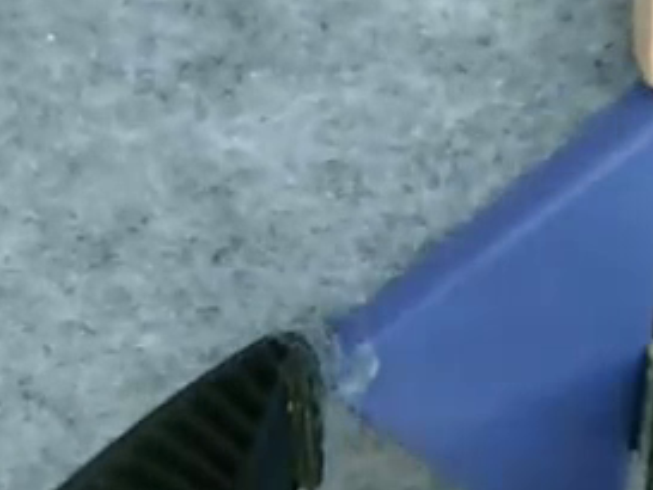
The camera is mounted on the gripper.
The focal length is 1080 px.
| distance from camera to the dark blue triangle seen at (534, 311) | 4.2 inches |
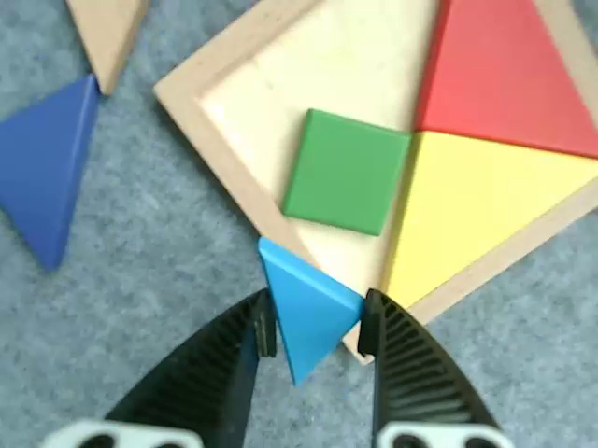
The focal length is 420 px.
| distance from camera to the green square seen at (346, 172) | 5.4 inches |
